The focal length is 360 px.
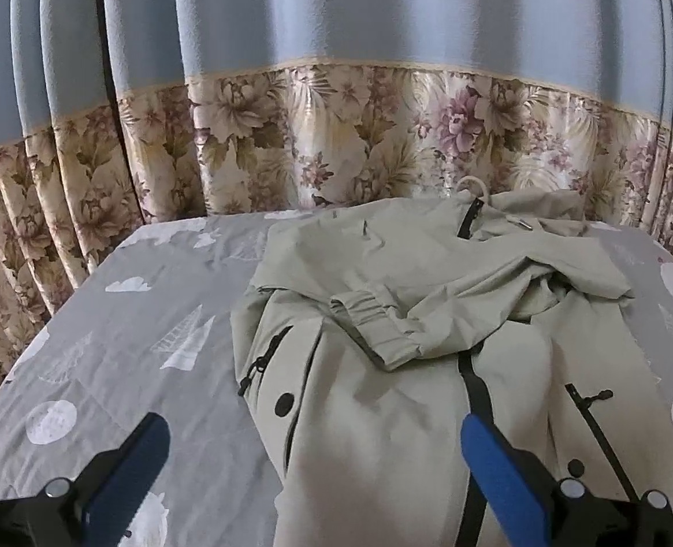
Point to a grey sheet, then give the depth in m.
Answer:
(111, 380), 0.272 m

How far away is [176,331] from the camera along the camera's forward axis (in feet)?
1.090

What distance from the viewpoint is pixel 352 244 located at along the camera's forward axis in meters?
0.437

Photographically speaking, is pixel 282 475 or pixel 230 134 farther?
pixel 230 134

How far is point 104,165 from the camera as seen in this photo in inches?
22.76

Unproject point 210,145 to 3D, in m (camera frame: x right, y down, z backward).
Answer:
(-0.209, -0.222, -0.551)

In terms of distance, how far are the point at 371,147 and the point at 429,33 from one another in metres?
0.243

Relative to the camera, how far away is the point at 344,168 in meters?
0.577

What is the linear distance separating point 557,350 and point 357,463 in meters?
0.236

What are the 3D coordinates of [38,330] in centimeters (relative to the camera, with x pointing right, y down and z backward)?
(-86.0, 14.2, -75.2)

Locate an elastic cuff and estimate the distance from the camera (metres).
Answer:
(371, 305), 0.301 metres

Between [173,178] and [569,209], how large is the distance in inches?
27.90

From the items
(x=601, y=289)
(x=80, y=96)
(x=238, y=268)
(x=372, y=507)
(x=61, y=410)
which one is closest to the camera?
(x=372, y=507)

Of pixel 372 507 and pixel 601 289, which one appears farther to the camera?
pixel 601 289

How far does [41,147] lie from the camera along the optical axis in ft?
1.598

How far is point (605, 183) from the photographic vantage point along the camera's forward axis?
25.50 inches

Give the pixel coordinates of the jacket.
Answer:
(428, 392)

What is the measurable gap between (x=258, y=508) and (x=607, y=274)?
0.386m

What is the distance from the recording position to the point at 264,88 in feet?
1.923

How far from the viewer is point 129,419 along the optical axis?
23.8 cm
